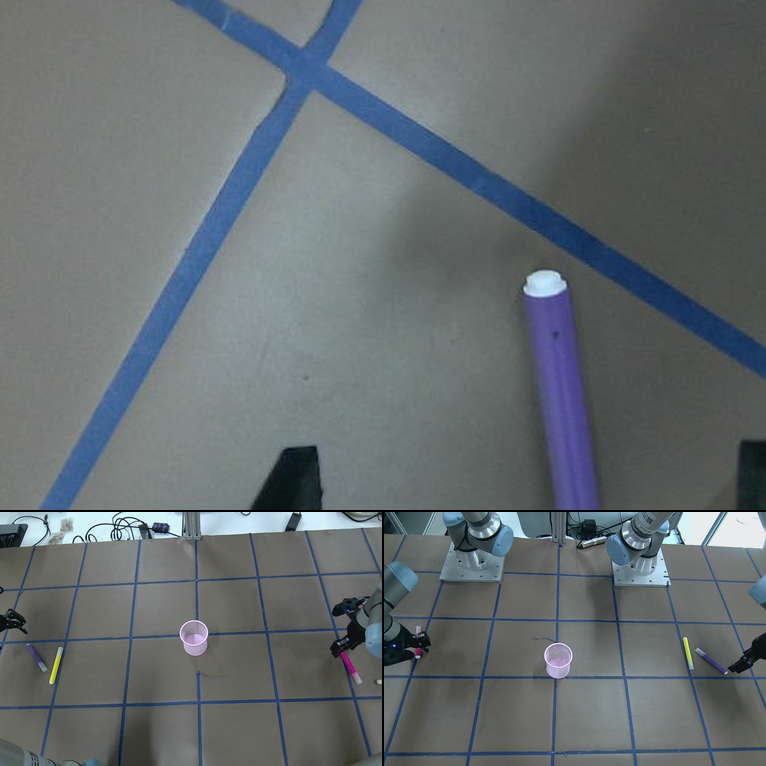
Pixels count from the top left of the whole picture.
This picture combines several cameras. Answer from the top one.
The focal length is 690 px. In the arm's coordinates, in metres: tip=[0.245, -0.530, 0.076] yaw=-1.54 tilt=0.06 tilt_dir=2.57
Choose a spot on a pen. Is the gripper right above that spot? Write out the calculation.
Pen: pixel (565, 417)
Where the gripper would land: (514, 330)
Gap right in the image ≈ 0.018 m
Gap up in the image ≈ -0.030 m
Image right, in the arm's axes = (cos(yaw), sin(yaw)) = (cos(-1.54), sin(-1.54)) = (0.031, -1.000)
Image up, in the arm's axes = (-sin(yaw), cos(yaw)) = (1.000, 0.031)
Move = gap right * image right + gap up * image up = 0.018 * (0.031, -1.000) + (-0.030) * (1.000, 0.031) = (-0.029, -0.019) m
Target = tip + move = (0.245, -0.530) + (-0.029, -0.019) = (0.216, -0.549) m
Distance to move = sqrt((-0.029)^2 + (-0.019)^2) = 0.035 m
Lined up (within 0.02 m)? 0.035 >= 0.02, so no
